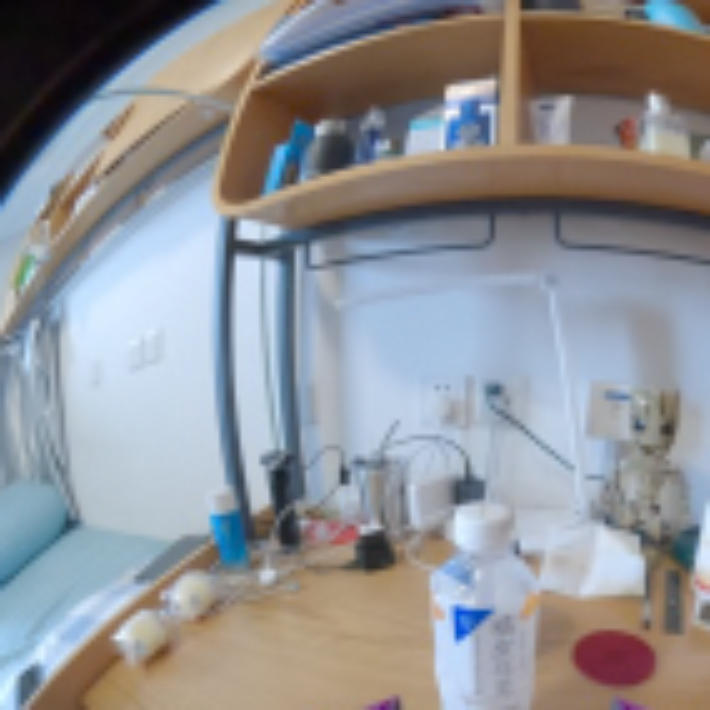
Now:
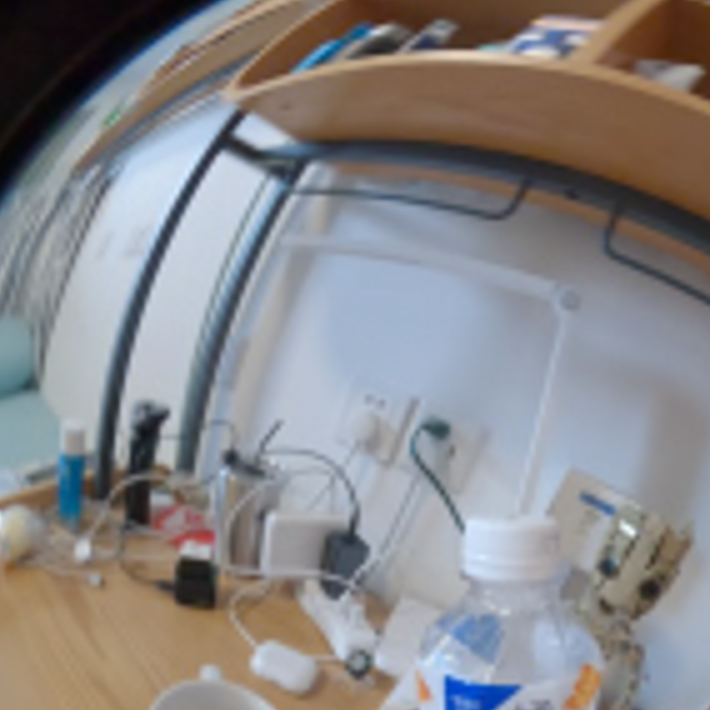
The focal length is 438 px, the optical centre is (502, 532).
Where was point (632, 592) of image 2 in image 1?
[659, 435]
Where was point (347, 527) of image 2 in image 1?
[463, 473]
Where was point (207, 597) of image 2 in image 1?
[387, 557]
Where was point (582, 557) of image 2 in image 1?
[619, 432]
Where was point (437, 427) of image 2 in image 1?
[494, 388]
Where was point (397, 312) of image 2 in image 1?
[431, 323]
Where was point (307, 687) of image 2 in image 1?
hidden
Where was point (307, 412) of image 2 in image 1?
[392, 415]
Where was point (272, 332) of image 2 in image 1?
[335, 370]
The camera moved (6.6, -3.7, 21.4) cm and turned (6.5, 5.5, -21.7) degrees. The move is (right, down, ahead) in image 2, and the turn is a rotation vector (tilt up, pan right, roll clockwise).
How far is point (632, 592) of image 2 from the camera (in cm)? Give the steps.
In image 1: (659, 435)
Lens distortion: too large to triangulate
Depth ≈ 31.4 cm
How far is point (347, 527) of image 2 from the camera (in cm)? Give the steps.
In image 1: (463, 473)
Lens distortion: too large to triangulate
Depth ≈ 43.8 cm
